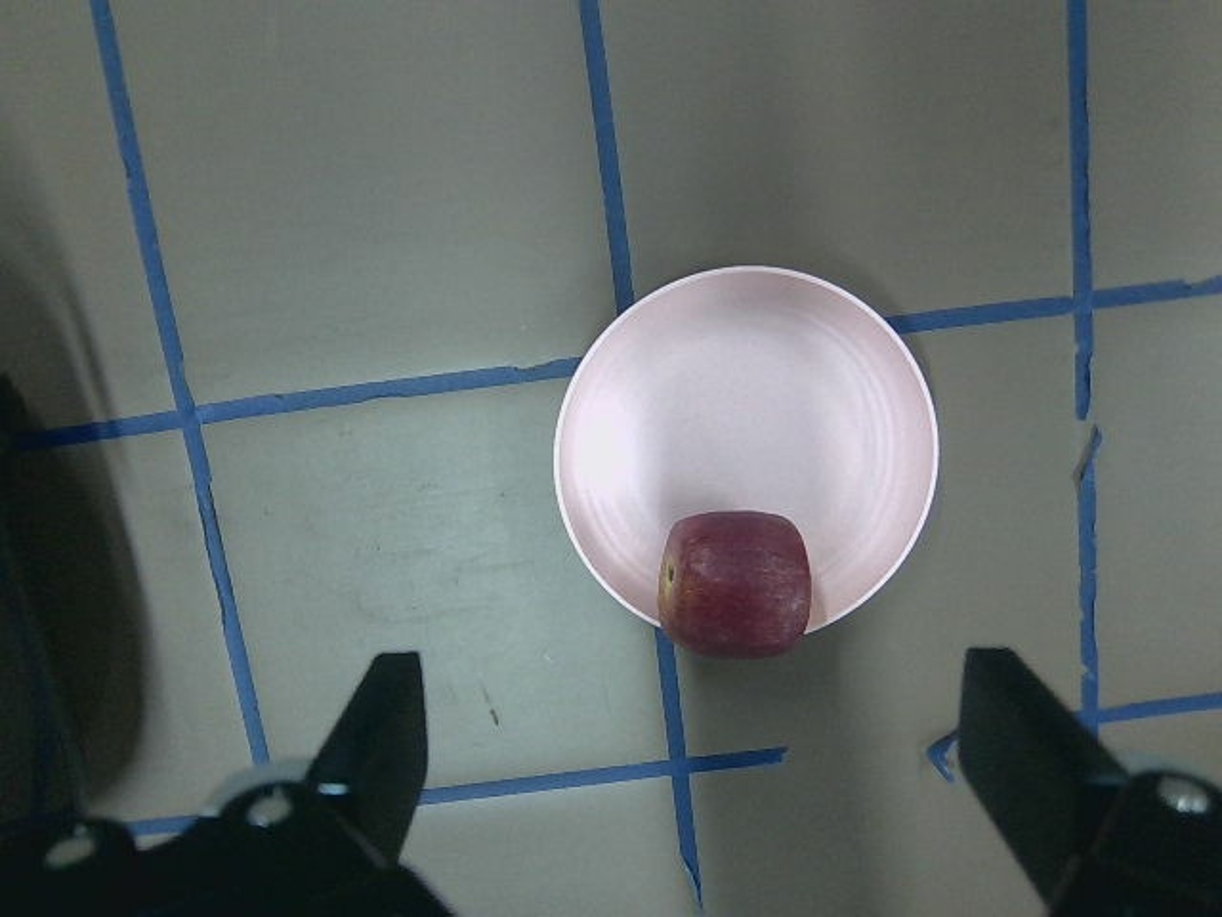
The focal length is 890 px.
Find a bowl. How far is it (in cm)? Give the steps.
Location: (749, 386)
Endpoints: (556, 440), (938, 454)
Size in pixels = √((938 - 556)² + (454 - 440)²) = 382 px
Actual size ≈ 19.5 cm
Distance from the camera = focal length × actual size / size in pixels = 890 × 19.5 / 382 = 45.4 cm
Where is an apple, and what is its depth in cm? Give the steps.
Location: (736, 568)
Endpoints: (659, 584), (810, 584)
Size in pixels = 810 - 659 = 151 px
Actual size ≈ 7.2 cm
Distance from the camera = focal length × actual size / size in pixels = 890 × 7.2 / 151 = 42.4 cm
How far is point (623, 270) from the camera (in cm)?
46.1
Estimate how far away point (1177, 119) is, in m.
0.451
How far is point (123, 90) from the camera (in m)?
0.439
